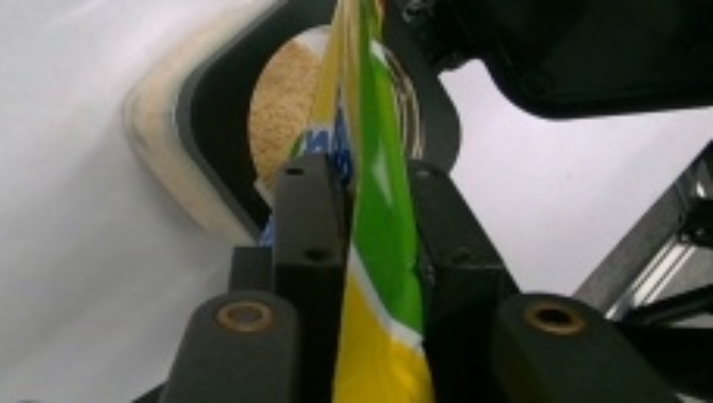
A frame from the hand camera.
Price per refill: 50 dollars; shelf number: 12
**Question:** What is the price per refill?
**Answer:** The price per refill is 50 dollars.

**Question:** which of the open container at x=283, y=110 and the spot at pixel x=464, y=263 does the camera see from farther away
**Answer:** The open container at x=283, y=110, I'd say.

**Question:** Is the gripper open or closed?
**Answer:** The gripper is closed on something thin.

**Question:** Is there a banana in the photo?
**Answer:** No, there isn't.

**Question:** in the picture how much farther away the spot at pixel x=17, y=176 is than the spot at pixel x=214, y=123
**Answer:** The spot at pixel x=17, y=176 is farther by 1.9 in.

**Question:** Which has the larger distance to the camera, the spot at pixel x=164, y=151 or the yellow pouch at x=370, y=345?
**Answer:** It would be the spot at pixel x=164, y=151.

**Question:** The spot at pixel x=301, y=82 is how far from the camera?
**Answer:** Close to 7.5 in.

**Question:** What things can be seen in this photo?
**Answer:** A gripper, a green and yellow packet, a container with tan contents, a white surface and a metal rail.

